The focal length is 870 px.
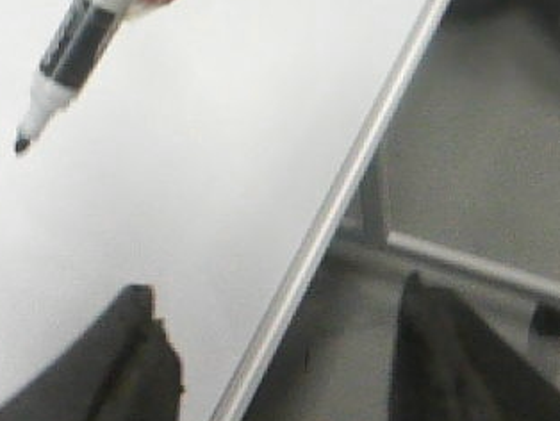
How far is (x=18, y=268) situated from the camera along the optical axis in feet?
1.330

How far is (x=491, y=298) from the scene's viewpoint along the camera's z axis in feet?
4.417

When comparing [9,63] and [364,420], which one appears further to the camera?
[364,420]

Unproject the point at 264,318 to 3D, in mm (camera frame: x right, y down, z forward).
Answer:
(-9, 62, 512)

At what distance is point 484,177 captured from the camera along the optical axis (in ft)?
5.090

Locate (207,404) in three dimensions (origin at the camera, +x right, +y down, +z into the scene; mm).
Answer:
(-39, 103, 480)

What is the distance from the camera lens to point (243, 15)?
50.8 centimetres

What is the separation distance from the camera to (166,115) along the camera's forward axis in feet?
1.530

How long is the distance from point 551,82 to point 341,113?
1.215m

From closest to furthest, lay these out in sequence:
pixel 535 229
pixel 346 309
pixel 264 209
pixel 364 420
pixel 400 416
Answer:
pixel 400 416, pixel 264 209, pixel 364 420, pixel 346 309, pixel 535 229

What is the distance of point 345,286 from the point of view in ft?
4.513

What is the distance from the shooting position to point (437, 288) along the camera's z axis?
12.0 cm

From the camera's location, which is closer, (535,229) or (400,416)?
(400,416)

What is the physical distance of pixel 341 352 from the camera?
130.6 centimetres

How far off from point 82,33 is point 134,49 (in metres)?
0.217

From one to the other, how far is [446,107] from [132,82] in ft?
4.210

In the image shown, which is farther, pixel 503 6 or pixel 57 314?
pixel 503 6

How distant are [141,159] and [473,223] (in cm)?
111.4

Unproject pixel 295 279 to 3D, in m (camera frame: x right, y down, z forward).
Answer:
(0.009, 0.041, 0.527)

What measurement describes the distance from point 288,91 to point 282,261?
0.103 meters

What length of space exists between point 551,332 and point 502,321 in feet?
0.238

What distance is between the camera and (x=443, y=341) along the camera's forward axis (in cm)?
10.6

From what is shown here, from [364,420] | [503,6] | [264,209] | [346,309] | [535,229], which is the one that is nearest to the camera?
[264,209]
